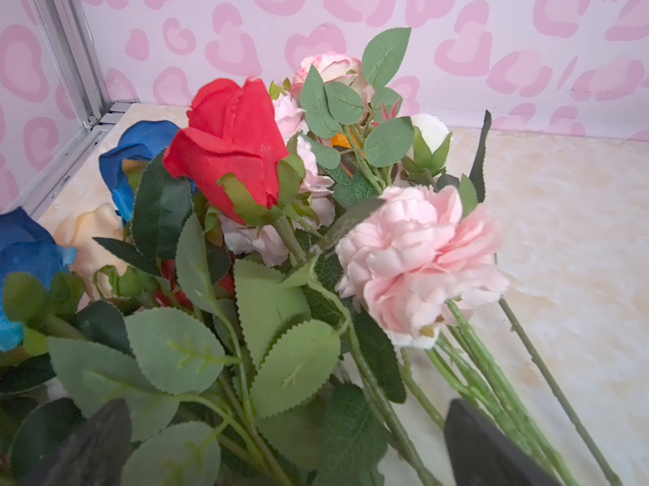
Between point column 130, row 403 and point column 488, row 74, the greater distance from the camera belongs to point column 488, row 74.
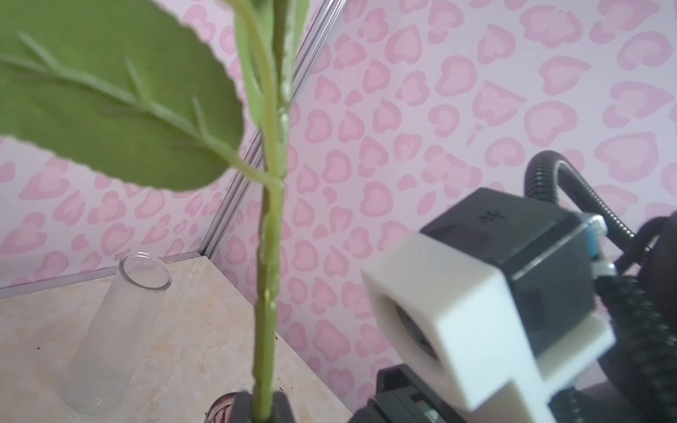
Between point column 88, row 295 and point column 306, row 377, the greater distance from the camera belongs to point column 306, row 377.
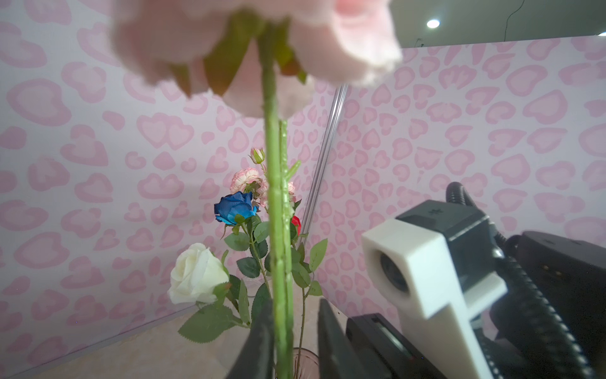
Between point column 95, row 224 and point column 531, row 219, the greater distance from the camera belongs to point column 531, row 219.
